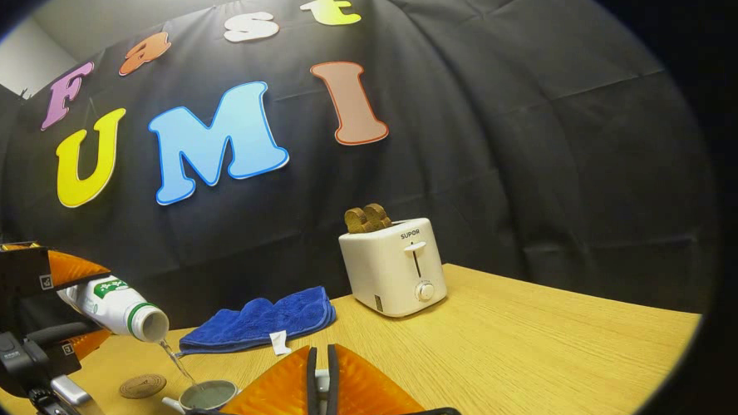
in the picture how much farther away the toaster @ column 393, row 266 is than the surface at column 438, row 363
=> 161 millimeters
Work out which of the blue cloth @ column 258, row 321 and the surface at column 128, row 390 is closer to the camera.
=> the surface at column 128, row 390
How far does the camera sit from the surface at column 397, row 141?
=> 754 millimeters
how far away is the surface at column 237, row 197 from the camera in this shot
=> 594 millimeters
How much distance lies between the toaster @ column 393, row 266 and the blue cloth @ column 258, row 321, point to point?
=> 262 millimeters
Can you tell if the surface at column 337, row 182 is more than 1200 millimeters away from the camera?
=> no
